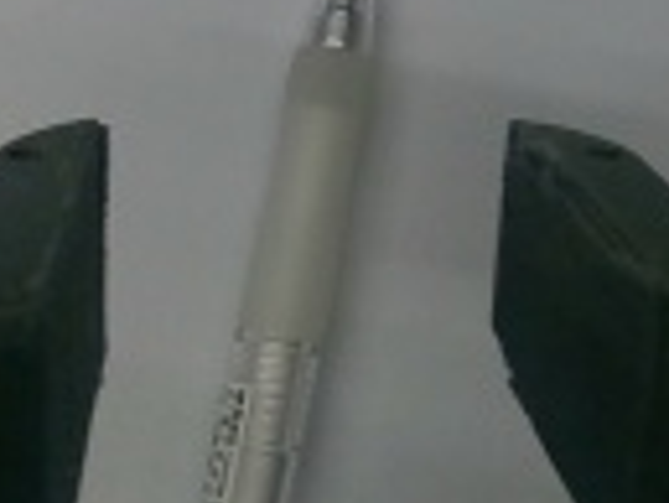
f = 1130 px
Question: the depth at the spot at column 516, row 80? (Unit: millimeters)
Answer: 152 mm

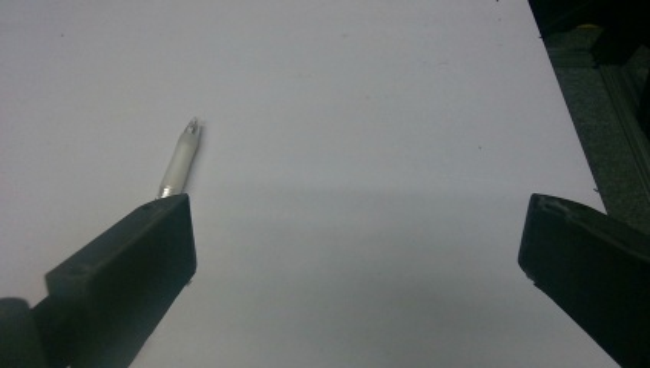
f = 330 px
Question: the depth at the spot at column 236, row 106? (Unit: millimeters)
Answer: 229 mm

